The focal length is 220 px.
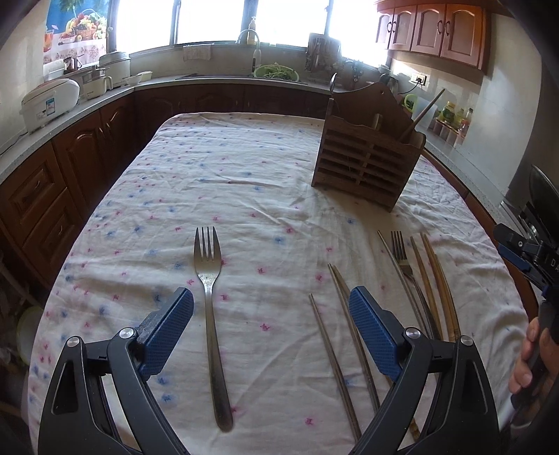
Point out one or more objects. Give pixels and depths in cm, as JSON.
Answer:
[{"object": "wooden slatted utensil holder", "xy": [367, 165], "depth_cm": 27.9}, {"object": "flowered tablecloth", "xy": [245, 182], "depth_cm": 30.9}, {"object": "steel fork", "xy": [210, 308], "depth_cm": 17.2}, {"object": "green bowl", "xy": [278, 72], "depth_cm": 117.0}]

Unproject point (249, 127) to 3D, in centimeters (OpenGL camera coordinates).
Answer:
(-4.8, 24.8, -48.3)

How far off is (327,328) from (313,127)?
489 millimetres

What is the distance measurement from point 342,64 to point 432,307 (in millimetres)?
1668

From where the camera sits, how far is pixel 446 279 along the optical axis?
22.1 centimetres

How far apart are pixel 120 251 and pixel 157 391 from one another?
152 millimetres

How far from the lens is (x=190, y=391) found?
0.120 metres

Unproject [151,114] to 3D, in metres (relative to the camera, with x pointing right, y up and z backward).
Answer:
(-0.737, 0.725, -1.072)

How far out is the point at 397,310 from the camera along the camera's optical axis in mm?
187

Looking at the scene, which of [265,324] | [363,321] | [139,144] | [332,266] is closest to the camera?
[363,321]

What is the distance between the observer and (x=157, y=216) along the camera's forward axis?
0.241 m

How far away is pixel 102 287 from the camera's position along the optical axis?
163 millimetres

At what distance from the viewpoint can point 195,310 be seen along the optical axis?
0.558 feet

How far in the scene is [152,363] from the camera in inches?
2.39

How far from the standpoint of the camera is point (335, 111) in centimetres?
26.4

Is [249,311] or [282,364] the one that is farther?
[249,311]

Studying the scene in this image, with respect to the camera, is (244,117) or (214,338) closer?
(214,338)

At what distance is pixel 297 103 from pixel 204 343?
1282 mm
